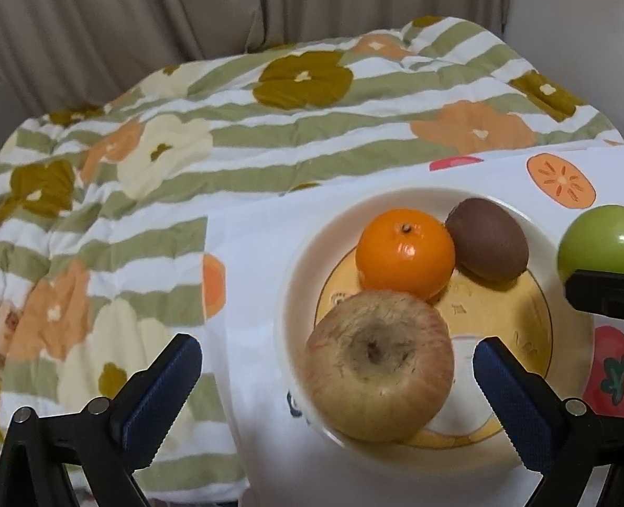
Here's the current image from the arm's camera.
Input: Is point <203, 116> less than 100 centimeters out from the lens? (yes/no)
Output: yes
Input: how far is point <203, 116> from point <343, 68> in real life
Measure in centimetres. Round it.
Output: approximately 37 centimeters
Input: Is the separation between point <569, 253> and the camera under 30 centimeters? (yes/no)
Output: yes
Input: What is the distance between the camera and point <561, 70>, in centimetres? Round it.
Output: approximately 78 centimeters
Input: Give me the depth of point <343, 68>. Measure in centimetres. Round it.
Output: approximately 71 centimeters
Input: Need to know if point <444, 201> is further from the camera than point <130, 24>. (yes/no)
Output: no
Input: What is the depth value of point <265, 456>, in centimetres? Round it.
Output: approximately 16 centimeters
